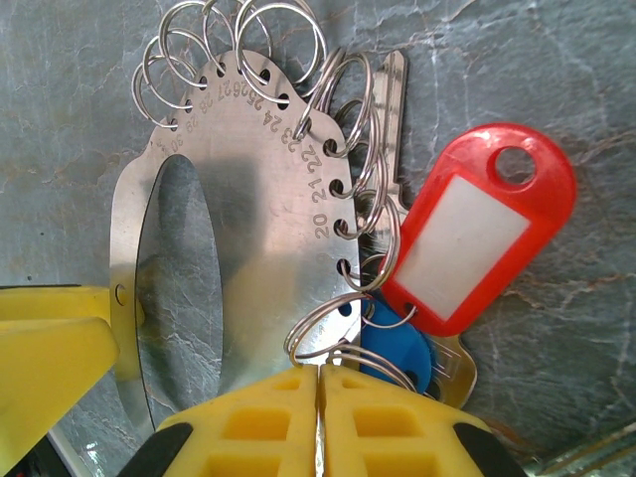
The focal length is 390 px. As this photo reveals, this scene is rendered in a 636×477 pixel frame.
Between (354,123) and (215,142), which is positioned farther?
(215,142)

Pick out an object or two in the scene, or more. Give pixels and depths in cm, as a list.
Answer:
- red tag [477, 229]: 7.2 cm
- blue key [402, 356]: 9.0 cm

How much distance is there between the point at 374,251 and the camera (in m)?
0.092

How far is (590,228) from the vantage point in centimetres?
6.8

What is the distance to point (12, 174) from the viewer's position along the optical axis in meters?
0.259

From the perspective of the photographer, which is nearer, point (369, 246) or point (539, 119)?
point (539, 119)

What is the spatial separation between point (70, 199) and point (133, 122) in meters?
0.082

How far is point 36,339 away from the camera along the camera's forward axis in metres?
0.102

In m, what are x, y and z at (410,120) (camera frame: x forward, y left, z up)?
(0.085, -0.020, 0.025)

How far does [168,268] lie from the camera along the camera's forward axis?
0.154 m

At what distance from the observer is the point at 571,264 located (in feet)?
0.230

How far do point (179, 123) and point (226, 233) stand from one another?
4.1 centimetres

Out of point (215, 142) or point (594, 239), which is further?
point (215, 142)

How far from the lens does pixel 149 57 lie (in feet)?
0.457

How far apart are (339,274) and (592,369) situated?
5.4 cm

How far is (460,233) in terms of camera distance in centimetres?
7.4

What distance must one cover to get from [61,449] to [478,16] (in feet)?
1.182

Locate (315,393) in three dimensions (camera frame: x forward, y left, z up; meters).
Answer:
(0.075, 0.001, -0.031)
